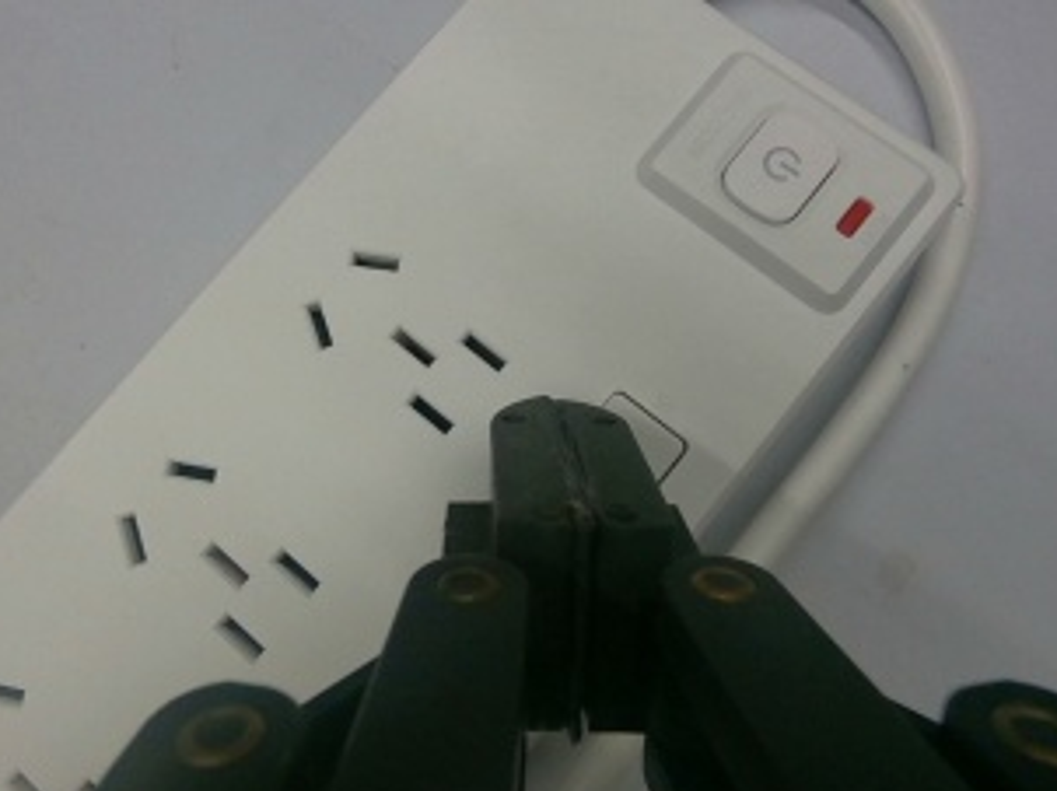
The physical width of the switch @ (782, 166) comes out to 1.4cm.
The switch @ (782, 166) appears at a camera distance of 11.8cm.
The distance from the camera to the white power strip comes out to 12.2cm.
